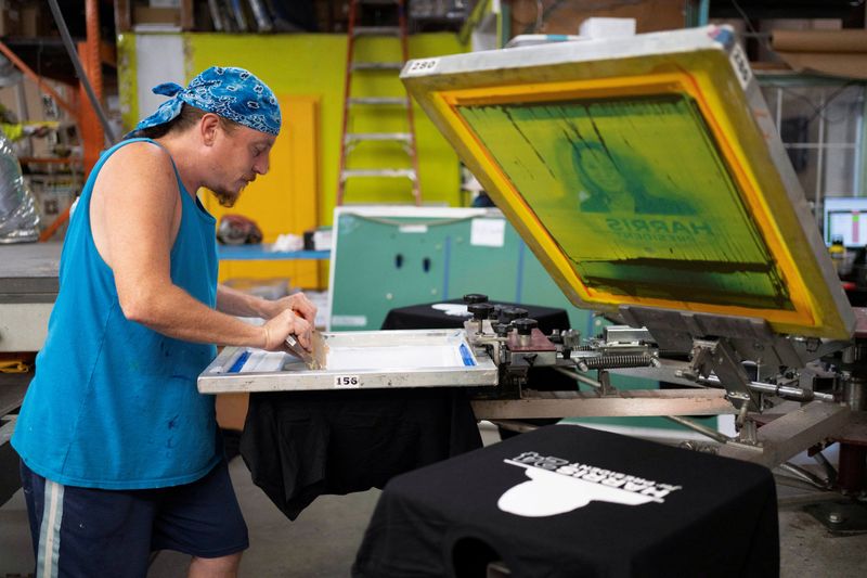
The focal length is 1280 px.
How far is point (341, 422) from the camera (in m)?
2.55
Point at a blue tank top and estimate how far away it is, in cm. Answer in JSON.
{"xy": [119, 370], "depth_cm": 252.4}
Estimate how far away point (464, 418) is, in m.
2.56
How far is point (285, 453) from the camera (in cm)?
250.8
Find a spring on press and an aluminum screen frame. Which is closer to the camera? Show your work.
Spring on press: at (615, 361), depth ≈ 272.6 cm
Aluminum screen frame: at (632, 78), depth ≈ 199.5 cm
Comparison: 199.5 < 272.6
Answer: aluminum screen frame
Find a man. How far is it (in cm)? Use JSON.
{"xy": [151, 345], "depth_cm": 253.1}
